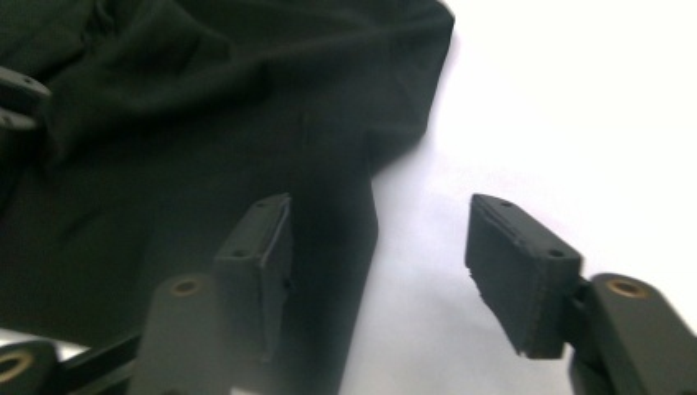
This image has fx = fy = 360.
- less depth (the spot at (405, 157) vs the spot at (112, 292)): The spot at (112, 292)
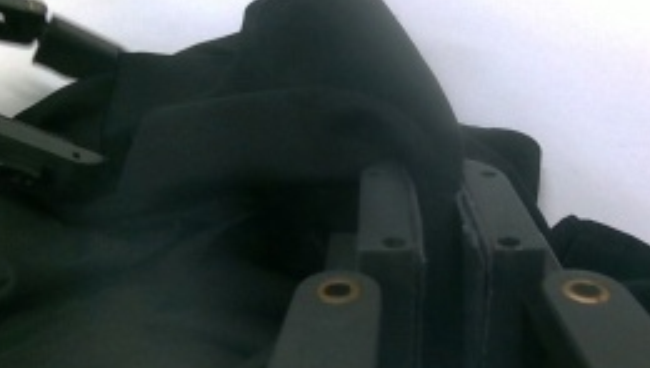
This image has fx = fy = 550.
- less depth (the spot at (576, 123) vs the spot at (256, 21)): The spot at (256, 21)
